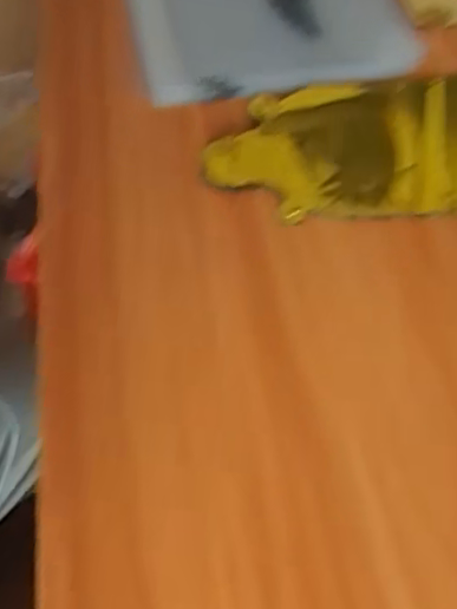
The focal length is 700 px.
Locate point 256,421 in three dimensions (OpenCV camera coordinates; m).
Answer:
(0.016, 0.059, 0.383)

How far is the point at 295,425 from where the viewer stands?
378 mm

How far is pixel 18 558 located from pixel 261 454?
0.50 m

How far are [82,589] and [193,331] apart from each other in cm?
14.2

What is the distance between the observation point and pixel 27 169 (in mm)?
1234

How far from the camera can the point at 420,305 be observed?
393 millimetres

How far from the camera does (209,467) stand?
374 millimetres

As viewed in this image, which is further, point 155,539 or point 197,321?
point 197,321

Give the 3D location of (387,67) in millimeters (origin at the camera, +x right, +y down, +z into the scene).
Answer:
(125, -186, 518)

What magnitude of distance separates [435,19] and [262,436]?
0.37m

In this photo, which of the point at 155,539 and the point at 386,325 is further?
the point at 386,325

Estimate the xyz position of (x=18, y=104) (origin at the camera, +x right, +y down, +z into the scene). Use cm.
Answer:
(-37.0, -35.9, 122.6)

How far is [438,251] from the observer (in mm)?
402

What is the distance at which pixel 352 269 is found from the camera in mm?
414

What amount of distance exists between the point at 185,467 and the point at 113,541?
0.153 ft

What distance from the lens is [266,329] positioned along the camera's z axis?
41.3 cm

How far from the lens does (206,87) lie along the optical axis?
49.0 centimetres

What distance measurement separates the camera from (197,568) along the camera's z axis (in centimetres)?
35.0

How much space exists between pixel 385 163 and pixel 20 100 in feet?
3.00

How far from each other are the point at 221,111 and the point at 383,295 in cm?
17.7
